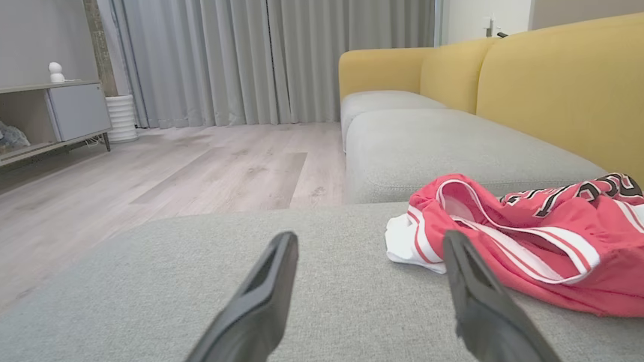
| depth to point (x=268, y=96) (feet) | 12.7 |
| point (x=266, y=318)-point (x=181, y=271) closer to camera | point (x=266, y=318) |
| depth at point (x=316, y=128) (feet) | 11.6 |
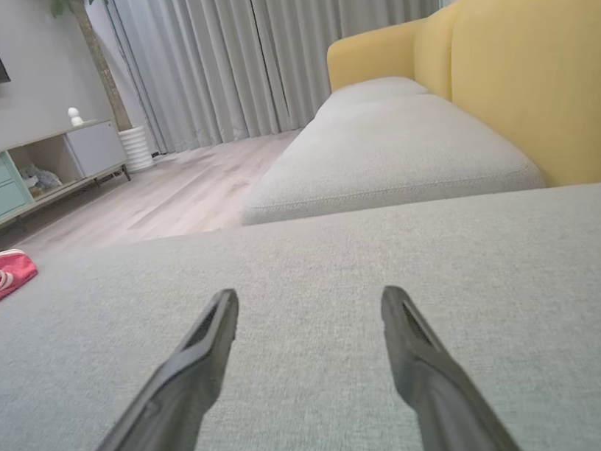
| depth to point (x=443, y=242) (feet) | 1.1 |
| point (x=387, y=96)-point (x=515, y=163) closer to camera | point (x=515, y=163) |
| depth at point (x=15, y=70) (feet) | 8.6 |
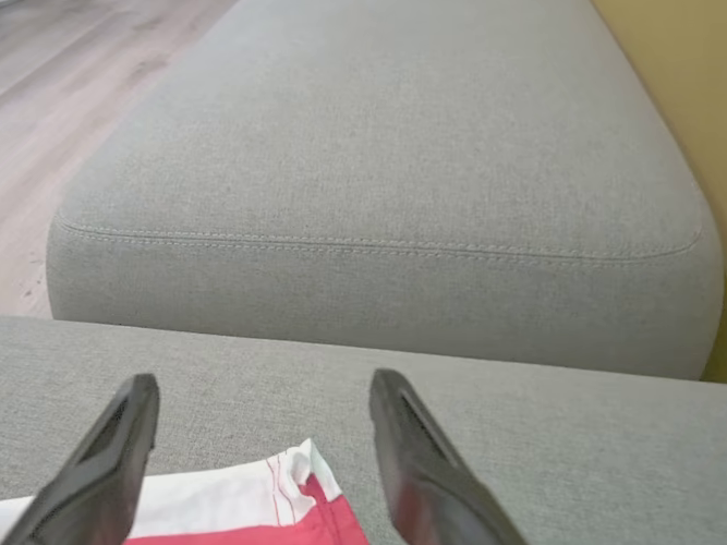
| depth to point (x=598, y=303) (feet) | 1.3 |
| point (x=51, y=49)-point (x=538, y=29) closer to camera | point (x=538, y=29) |
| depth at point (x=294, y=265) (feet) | 1.4 |
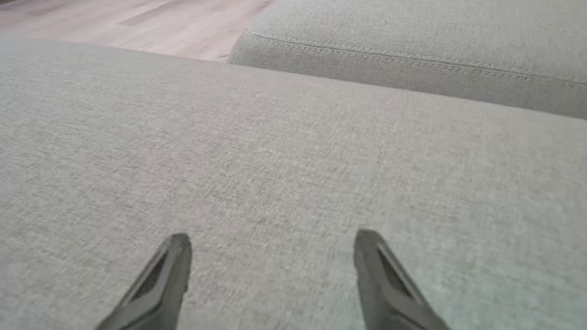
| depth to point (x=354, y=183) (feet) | 0.5 |
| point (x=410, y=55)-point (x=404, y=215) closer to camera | point (x=404, y=215) |
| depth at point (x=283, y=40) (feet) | 1.6 |
